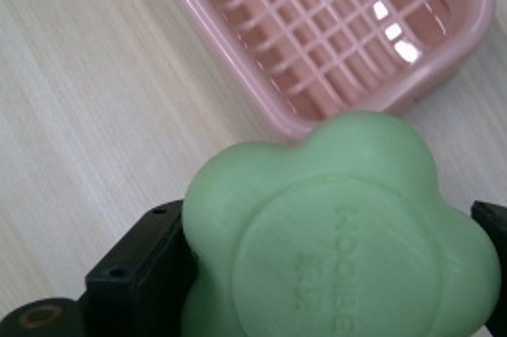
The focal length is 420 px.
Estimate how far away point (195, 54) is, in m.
0.17
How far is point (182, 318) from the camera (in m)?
0.08
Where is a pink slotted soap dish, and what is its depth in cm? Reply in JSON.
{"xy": [340, 35], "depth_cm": 15.0}
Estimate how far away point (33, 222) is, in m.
0.17
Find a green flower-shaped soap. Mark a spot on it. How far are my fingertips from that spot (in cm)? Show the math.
Where the fingertips would meet: at (323, 218), depth ~ 11.2 cm
Green flower-shaped soap: at (346, 284), depth ~ 6.8 cm
Forward = object depth - fingertip depth = 6.8 - 11.2 = -4.4 cm
Right of the fingertips ~ 0.0 cm
Down from the fingertips ~ 0.8 cm
Straight-line distance = sqrt(forward**2 + right**2 + down**2) = sqrt((-4.4)**2 + 0.0**2 + 0.8**2) = 4.5 cm
